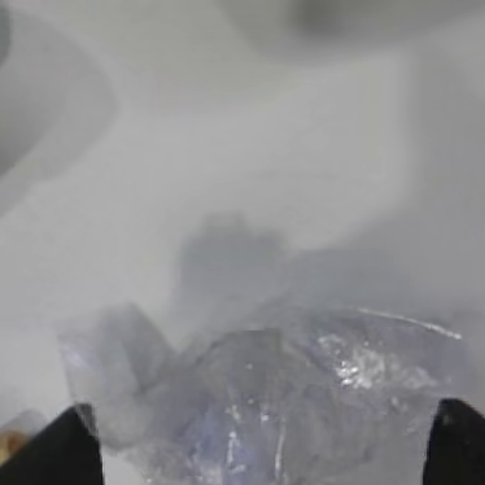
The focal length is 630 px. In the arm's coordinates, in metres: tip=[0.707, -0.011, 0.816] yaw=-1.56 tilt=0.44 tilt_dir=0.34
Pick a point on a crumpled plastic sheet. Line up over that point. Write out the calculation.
Crumpled plastic sheet: pixel (266, 428)
Where the gripper would land: (264, 414)
Gap right in the picture ≈ 0.000 m
Gap up in the picture ≈ -0.002 m
Picture right, in the arm's axes = (cos(yaw), sin(yaw)) = (cos(-1.56), sin(-1.56)) = (0.011, -1.000)
Picture up, in the arm's axes = (-sin(yaw), cos(yaw)) = (1.000, 0.011)
Move = gap right × picture right + gap up × picture up = 0.000 × (0.011, -1.000) + (-0.002) × (1.000, 0.011) = (-0.002, 0.000) m
Goal = tip + move = (0.707, -0.011) + (-0.002, 0.000) = (0.705, -0.011) m
Length of the move = √((-0.002)² + 0.000²) = 0.002 m
Lined up already (within 0.02 m)? 0.002 < 0.02, so yes
